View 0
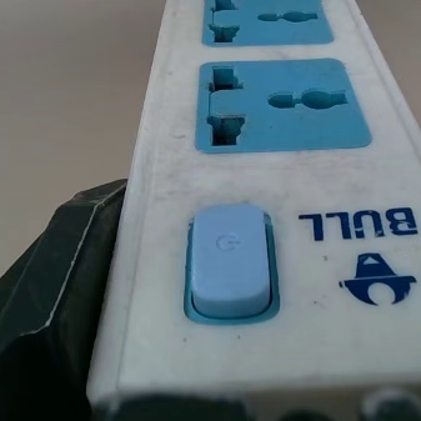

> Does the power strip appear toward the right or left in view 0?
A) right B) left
A
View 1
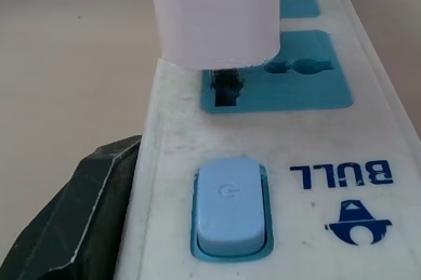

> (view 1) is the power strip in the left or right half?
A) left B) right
B
